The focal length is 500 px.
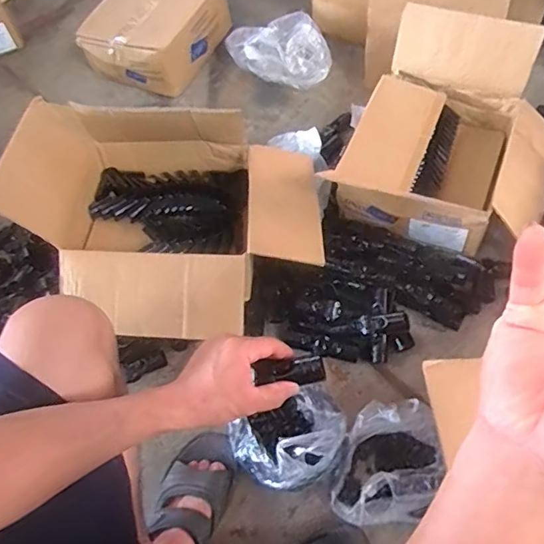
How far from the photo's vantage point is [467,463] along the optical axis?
1.044 feet

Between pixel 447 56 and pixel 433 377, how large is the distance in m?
0.667

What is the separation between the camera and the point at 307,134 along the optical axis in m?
1.032

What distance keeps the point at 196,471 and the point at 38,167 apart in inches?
23.22

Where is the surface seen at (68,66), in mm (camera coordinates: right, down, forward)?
(-645, -651, 1560)

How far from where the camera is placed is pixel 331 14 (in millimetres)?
1256

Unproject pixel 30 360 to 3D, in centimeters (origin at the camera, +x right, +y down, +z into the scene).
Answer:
(-25.7, 9.4, 53.8)

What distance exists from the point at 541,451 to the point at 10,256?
3.504 ft

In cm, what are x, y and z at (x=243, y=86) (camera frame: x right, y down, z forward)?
(-7.4, -47.8, 127.5)

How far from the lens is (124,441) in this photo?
497mm

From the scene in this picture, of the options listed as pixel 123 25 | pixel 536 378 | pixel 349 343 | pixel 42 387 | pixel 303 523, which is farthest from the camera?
pixel 123 25

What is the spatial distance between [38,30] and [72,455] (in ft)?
5.334

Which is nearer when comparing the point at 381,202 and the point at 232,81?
the point at 381,202

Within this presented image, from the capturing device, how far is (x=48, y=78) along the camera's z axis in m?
1.559

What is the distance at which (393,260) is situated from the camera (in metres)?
0.910

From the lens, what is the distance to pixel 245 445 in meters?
0.816

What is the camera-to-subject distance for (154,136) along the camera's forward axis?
3.166 feet

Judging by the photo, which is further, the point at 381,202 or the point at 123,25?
the point at 123,25

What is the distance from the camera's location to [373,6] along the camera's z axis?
1.104 meters

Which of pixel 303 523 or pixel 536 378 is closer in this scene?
pixel 536 378

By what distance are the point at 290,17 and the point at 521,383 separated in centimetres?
114.3

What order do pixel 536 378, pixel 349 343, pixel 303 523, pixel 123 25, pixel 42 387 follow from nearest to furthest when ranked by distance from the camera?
pixel 536 378, pixel 42 387, pixel 303 523, pixel 349 343, pixel 123 25
